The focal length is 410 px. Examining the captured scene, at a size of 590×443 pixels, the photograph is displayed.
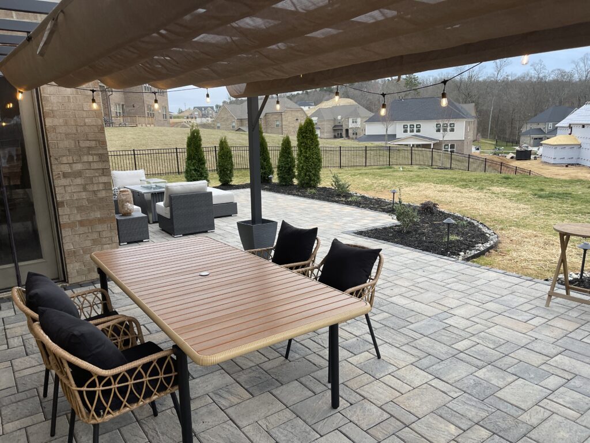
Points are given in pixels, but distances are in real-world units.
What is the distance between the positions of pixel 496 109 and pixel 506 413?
44.2 m

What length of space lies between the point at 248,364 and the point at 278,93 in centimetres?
263

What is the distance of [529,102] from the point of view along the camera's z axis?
128ft

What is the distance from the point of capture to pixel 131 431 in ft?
8.42

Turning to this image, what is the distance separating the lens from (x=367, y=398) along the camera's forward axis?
2840 mm

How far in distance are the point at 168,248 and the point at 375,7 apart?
3223mm

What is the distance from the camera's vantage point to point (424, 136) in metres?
35.7

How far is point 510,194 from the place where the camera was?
39.8 ft

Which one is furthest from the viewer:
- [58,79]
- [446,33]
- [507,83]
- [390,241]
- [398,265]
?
[507,83]

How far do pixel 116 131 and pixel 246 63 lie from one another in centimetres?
3145

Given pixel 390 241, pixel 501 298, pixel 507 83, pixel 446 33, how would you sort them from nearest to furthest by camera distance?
pixel 446 33
pixel 501 298
pixel 390 241
pixel 507 83

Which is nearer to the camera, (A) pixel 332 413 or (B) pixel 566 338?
(A) pixel 332 413

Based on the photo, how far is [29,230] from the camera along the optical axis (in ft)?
16.4

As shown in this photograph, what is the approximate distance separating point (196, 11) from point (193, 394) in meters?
2.46

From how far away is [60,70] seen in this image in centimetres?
269

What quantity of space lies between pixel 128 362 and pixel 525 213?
9782mm

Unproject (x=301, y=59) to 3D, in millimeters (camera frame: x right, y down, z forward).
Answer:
(41, -995, 2553)

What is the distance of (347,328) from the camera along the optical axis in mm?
3900

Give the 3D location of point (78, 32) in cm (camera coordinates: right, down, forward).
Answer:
(-104, -91, 199)

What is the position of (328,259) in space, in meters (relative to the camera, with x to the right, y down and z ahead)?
(0.29, 0.32, 3.55)

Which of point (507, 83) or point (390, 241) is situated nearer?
point (390, 241)

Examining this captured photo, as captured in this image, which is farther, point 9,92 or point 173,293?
point 9,92

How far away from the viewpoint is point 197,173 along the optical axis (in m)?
13.1
